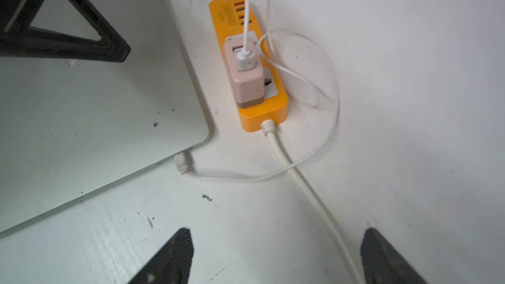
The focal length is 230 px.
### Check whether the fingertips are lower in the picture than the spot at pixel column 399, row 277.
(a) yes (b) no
(b)

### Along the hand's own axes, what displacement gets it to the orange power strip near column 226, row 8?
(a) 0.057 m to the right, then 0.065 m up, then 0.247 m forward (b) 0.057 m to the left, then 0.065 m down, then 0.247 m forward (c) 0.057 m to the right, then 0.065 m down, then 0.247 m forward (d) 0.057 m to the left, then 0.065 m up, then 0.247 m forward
(d)

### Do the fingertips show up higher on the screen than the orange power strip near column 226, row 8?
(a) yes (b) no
(b)

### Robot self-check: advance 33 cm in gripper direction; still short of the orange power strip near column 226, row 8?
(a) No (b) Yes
(a)

